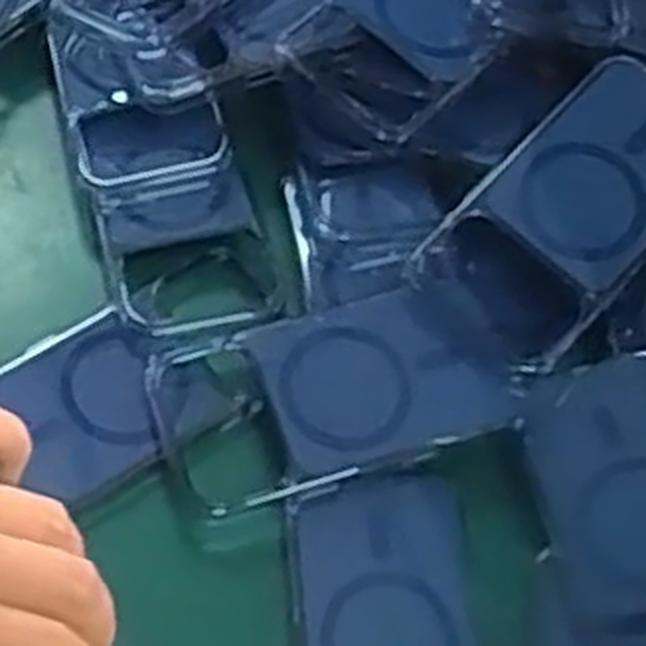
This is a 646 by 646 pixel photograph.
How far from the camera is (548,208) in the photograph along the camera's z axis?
562mm

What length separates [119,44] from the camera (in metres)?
0.573

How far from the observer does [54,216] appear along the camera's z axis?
572 mm

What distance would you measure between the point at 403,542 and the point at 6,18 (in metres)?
0.310

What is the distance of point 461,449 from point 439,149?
135 millimetres

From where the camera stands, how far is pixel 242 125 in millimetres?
576

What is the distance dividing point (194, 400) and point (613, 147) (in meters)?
0.216

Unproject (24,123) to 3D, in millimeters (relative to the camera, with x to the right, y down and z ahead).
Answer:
(-146, -98, 604)

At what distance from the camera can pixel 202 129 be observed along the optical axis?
0.578m

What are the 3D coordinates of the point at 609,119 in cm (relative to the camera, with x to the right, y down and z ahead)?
(12.7, -9.1, 57.2)

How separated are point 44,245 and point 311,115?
0.136 meters

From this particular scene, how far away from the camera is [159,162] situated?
58.1cm

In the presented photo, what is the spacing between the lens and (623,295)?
1.820 feet

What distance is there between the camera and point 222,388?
0.543m

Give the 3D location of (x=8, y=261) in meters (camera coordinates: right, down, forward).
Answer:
(-0.142, -0.027, 0.561)

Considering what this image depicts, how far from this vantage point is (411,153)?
1.886 ft

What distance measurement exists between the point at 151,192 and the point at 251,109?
61 millimetres
